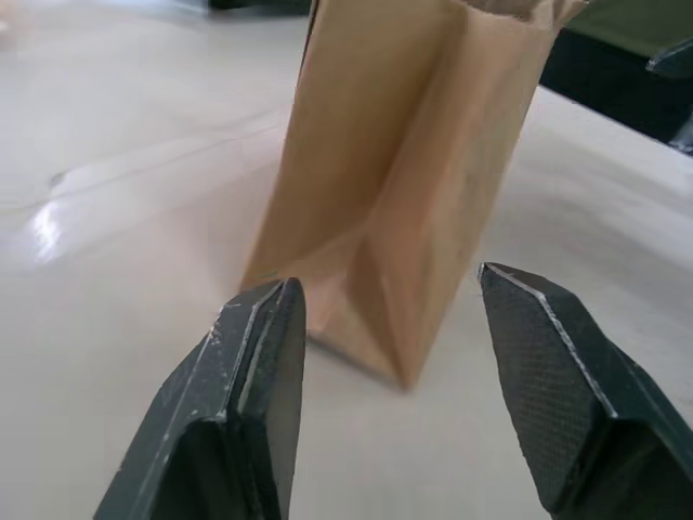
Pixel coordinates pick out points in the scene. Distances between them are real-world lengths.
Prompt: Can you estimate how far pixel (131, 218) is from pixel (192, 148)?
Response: 7.9 centimeters

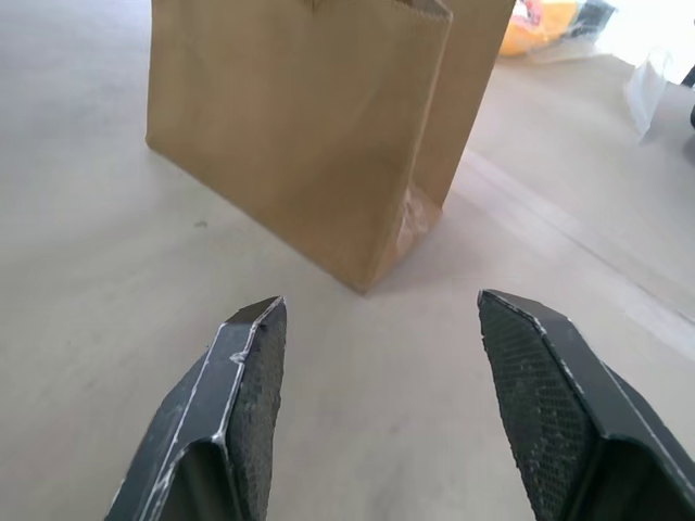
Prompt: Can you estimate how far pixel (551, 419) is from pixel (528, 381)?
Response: 0.9 centimeters

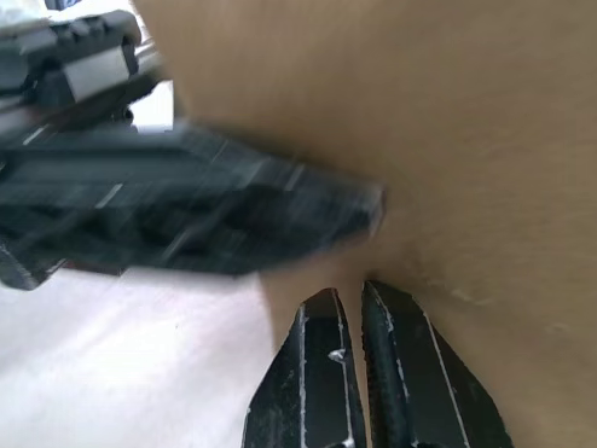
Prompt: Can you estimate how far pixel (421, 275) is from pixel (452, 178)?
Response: 1.9 centimeters

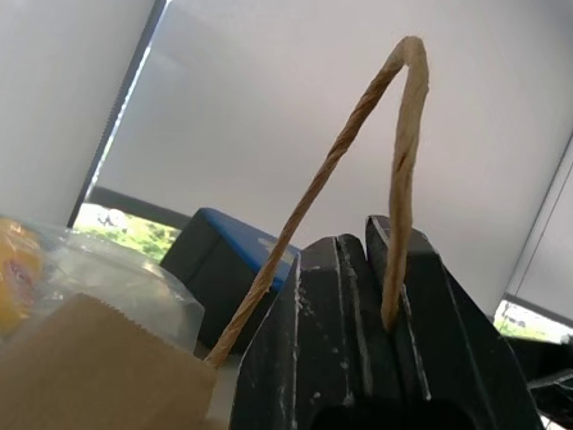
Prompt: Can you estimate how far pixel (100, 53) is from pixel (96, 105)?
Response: 7.7 centimeters

